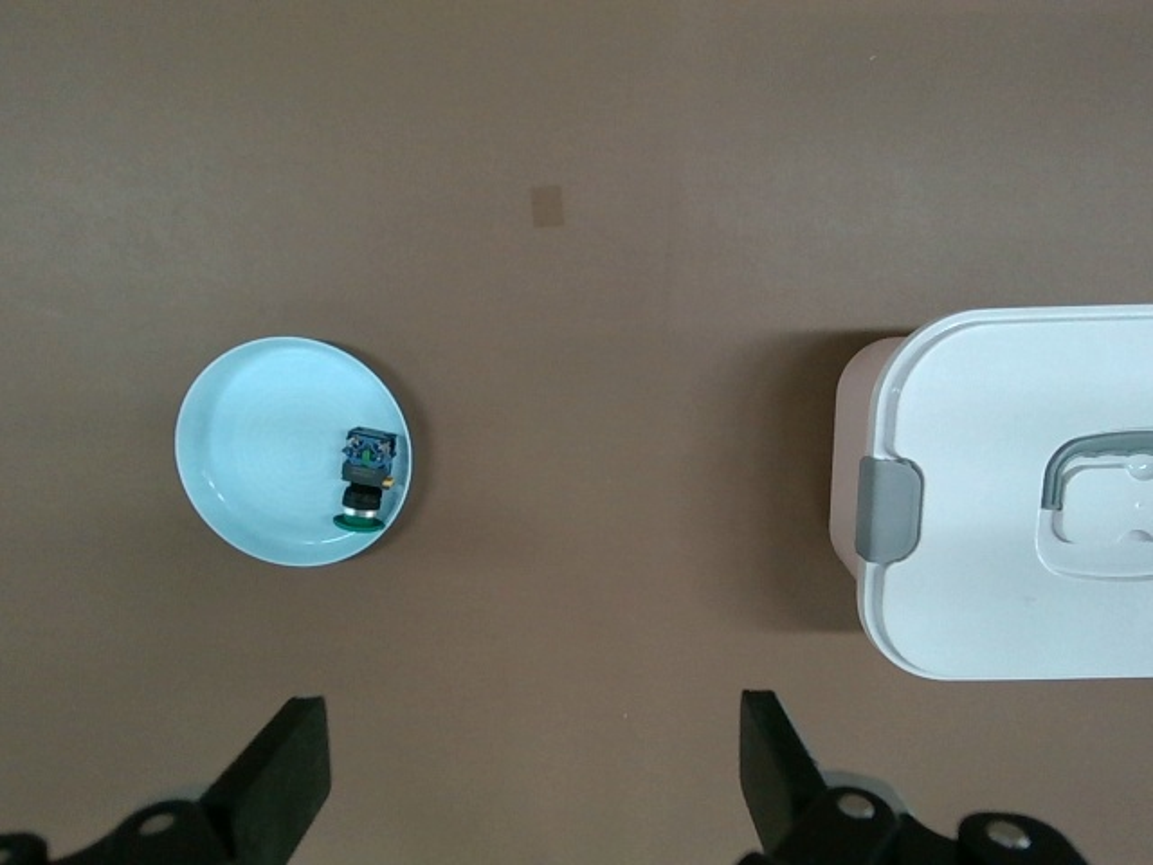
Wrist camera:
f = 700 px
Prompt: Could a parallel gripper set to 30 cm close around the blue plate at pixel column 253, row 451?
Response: Yes

